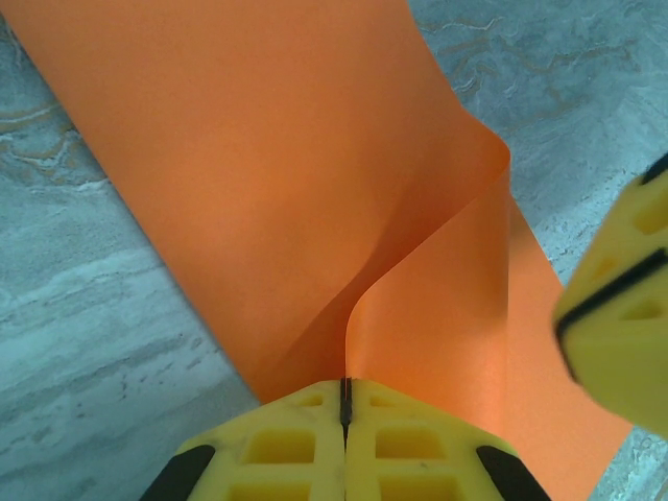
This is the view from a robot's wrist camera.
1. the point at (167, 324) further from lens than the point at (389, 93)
No.
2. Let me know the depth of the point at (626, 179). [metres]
0.153 meters.
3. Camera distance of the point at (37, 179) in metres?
0.078 meters.
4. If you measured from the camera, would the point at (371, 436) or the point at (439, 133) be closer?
The point at (371, 436).
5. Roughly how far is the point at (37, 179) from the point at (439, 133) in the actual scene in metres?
0.099 meters.
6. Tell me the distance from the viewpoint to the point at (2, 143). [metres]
0.076 meters.
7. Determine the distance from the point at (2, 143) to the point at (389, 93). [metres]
0.089 meters.
